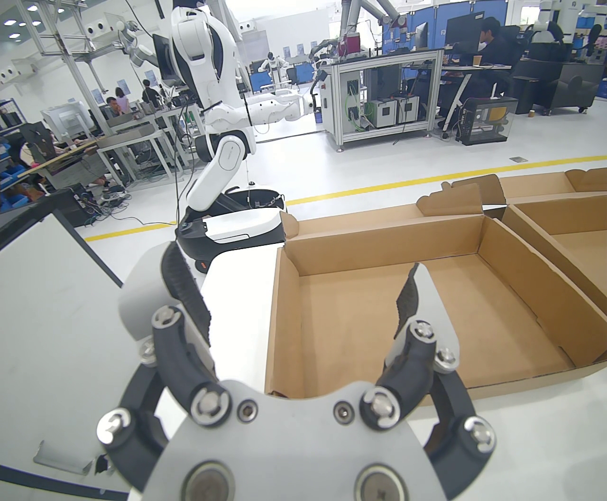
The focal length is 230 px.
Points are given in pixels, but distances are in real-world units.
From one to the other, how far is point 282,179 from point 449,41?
2443mm

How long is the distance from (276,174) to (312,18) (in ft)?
11.304

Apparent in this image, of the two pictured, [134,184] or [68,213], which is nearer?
[68,213]

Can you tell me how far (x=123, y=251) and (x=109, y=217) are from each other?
3.401 ft

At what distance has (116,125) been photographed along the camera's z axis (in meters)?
3.137

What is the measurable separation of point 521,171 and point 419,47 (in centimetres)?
204.8

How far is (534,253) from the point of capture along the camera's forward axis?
0.827ft

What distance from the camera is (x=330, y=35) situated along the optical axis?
3861mm

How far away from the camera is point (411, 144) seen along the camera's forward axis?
2704mm

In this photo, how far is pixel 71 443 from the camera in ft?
1.130

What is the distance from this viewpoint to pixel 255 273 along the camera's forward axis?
42.2 cm

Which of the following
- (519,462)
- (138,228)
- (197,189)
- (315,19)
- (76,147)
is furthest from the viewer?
(315,19)

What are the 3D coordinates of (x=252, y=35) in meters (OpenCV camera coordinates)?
(-0.802, -3.974, 3.903)

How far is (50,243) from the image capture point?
374mm

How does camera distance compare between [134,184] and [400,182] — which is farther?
[134,184]

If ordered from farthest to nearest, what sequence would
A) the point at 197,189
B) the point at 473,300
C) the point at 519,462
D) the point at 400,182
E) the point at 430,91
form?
1. the point at 430,91
2. the point at 400,182
3. the point at 197,189
4. the point at 473,300
5. the point at 519,462

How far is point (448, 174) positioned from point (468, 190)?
7.068 feet

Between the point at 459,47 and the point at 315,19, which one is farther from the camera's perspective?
the point at 315,19

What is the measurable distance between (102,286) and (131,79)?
18.235 feet

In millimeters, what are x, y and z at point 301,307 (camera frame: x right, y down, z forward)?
(8, 79, 334)

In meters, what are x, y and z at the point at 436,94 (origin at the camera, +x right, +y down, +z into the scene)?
(1.675, -1.908, 2.576)

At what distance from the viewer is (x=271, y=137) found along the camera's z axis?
3909mm

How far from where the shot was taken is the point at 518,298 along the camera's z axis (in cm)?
27.7
